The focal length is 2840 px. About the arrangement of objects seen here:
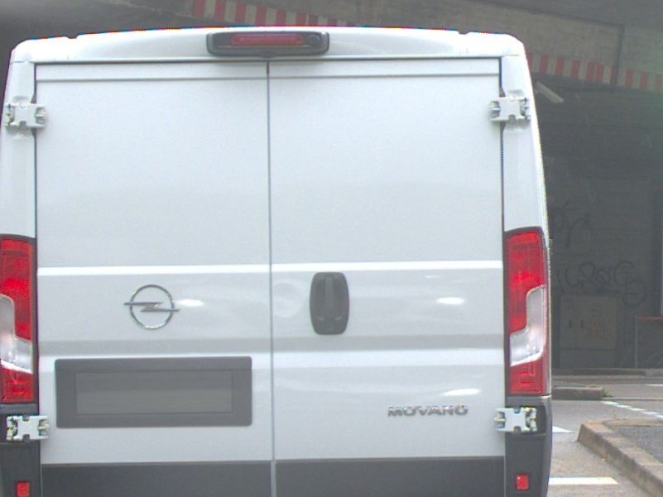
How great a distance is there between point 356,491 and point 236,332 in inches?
27.4

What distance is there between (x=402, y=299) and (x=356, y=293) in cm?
17

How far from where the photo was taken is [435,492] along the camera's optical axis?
9.86 m

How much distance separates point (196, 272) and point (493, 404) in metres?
1.13

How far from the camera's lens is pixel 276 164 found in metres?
9.87

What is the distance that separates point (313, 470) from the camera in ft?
32.5

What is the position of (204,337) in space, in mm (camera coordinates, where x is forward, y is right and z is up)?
(9875, -442, -310)

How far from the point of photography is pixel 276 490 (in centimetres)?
985

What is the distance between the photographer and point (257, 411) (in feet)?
32.5

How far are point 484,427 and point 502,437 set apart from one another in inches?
2.8

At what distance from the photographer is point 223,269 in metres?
9.90

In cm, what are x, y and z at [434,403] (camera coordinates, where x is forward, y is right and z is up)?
(986, 36, -54)

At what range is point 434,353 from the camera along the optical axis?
988 cm

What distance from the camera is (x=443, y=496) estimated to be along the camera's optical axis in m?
9.87

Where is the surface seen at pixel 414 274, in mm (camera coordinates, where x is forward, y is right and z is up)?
(9864, 289, -90)

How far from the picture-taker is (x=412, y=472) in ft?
32.5
